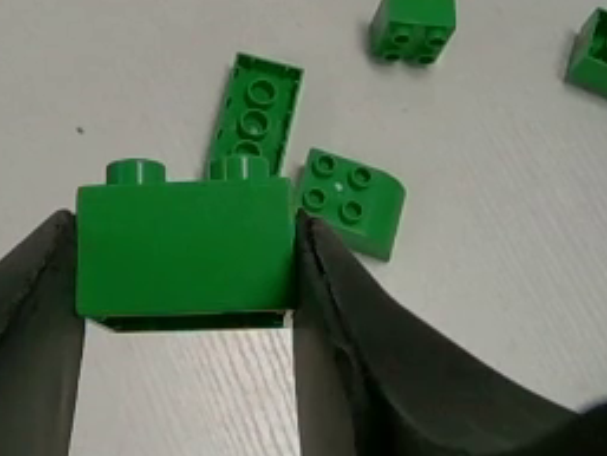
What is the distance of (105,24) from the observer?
16.56 inches

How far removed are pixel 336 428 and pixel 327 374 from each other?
1.1 cm

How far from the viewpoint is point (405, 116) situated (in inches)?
17.05

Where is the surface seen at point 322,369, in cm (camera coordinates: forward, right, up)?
(10.6, 0.2, -1.6)

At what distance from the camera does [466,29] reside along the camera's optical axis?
45.7cm

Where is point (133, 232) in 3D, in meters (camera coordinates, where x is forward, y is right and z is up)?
(0.133, -0.025, -0.001)

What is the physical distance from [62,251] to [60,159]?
277 millimetres

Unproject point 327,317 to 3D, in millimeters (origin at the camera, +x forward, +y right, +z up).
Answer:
(104, 2, -10)

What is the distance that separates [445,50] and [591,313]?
0.139 m

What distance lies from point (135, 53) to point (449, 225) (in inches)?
6.38

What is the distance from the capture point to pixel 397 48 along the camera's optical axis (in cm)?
43.2

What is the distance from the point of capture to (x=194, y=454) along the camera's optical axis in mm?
363

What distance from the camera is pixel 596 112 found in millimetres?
454

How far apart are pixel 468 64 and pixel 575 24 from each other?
0.214 feet

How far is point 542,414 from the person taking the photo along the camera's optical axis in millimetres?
79

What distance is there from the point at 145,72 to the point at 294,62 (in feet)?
0.230

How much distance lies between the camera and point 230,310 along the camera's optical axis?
13.3 cm

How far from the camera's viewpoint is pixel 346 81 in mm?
434
